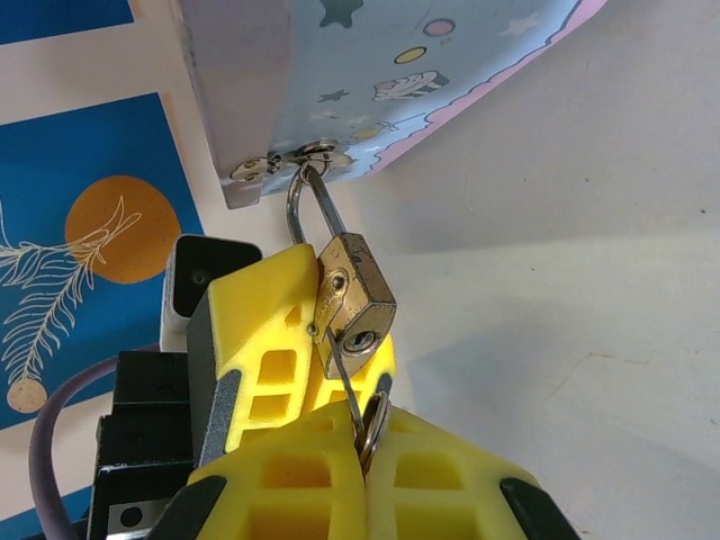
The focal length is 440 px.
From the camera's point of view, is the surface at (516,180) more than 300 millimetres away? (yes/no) no
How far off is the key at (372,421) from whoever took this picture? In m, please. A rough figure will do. 0.08 metres
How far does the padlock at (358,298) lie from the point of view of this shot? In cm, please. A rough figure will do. 10 centimetres
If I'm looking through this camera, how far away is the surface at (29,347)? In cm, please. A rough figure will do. 64 centimetres
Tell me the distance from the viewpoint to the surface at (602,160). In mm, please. 102 millimetres
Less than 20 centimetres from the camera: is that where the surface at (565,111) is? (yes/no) yes
